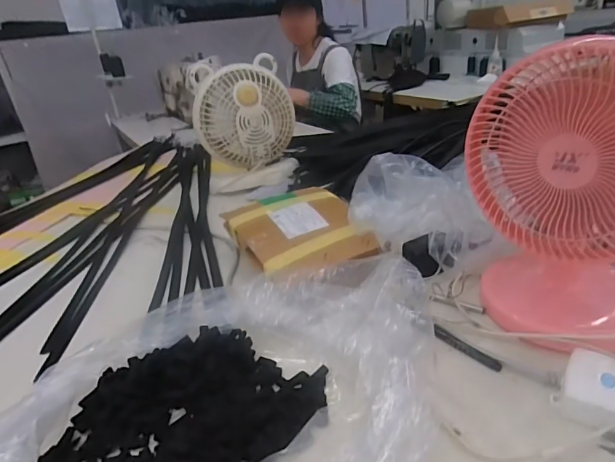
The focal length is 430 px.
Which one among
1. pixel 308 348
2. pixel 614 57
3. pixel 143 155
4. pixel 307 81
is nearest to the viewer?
pixel 614 57

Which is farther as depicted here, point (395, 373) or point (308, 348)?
point (308, 348)

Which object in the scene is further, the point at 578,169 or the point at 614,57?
the point at 578,169

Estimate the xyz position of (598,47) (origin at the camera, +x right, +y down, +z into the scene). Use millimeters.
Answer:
(249, -157, 354)

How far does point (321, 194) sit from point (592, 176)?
436 millimetres

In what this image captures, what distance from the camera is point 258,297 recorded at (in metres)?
0.521

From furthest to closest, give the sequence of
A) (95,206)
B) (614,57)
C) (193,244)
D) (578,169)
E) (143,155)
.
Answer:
(143,155) → (95,206) → (193,244) → (578,169) → (614,57)

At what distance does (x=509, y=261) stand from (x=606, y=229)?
0.645 ft

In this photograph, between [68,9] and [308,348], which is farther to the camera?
[68,9]

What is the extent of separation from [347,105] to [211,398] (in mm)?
1364

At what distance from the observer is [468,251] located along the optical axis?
594mm

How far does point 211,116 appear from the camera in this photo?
942 millimetres

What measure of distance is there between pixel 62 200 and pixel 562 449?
107.9 centimetres

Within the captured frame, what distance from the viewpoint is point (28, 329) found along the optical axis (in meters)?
0.653

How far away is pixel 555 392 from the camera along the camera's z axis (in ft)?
1.349

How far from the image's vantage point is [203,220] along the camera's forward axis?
88.0 cm

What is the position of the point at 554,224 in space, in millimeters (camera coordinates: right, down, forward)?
(258, -7, 436)

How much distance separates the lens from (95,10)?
190.5 cm

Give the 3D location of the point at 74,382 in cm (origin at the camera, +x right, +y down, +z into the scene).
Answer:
(-23.6, 15.4, 45.9)

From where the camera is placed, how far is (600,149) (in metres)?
0.383

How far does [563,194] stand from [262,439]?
37.5 cm

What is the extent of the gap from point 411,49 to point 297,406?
2089 millimetres

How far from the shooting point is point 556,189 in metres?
0.426
